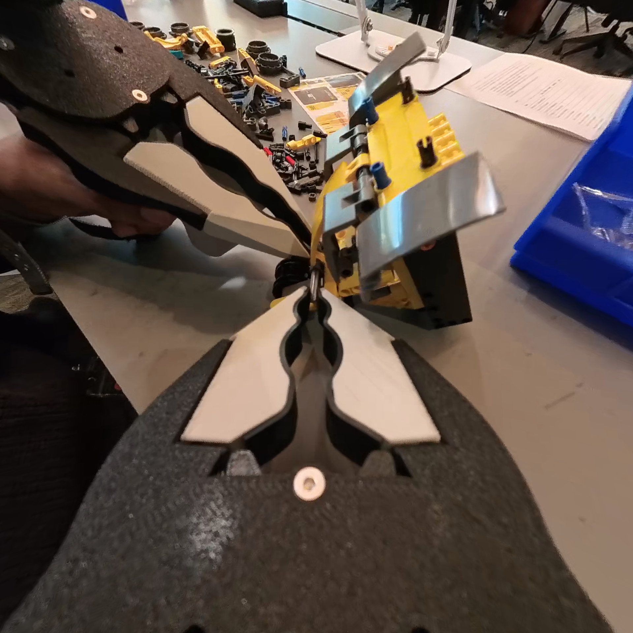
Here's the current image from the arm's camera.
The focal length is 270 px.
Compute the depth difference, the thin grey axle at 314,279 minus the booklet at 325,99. -21.9 centimetres
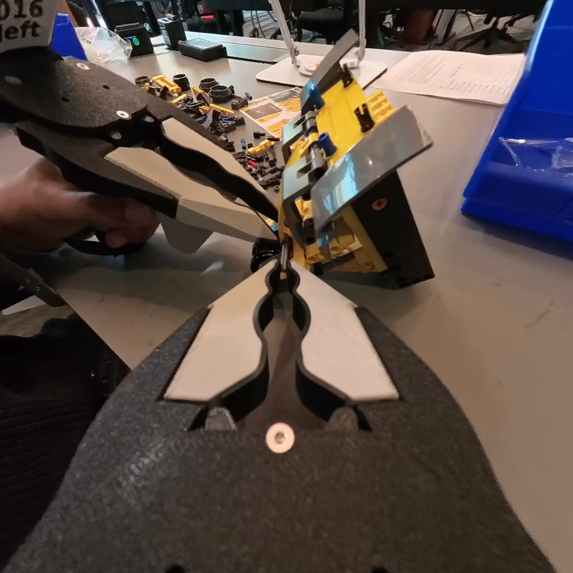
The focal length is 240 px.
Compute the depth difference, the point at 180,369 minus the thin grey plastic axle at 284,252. -8.1 centimetres
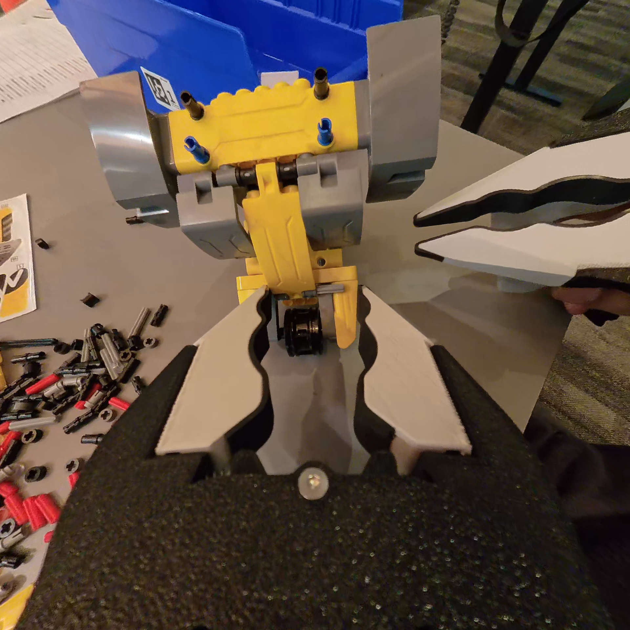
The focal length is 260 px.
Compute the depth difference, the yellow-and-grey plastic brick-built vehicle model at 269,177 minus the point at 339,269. -4.6 centimetres
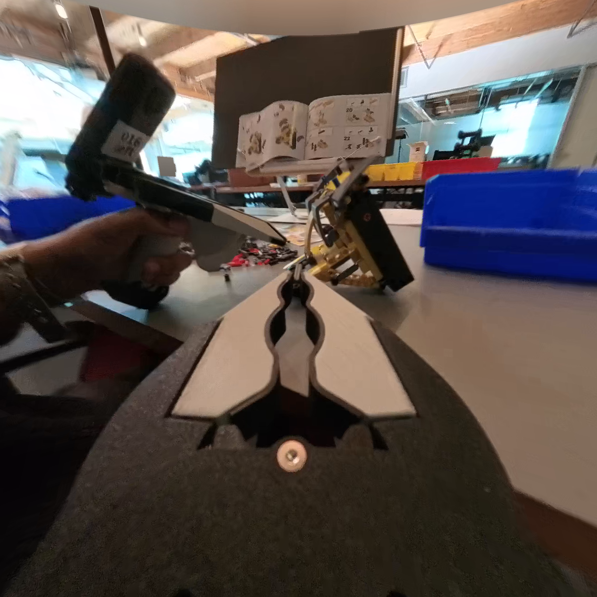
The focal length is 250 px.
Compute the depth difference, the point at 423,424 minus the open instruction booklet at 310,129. -51.0 centimetres
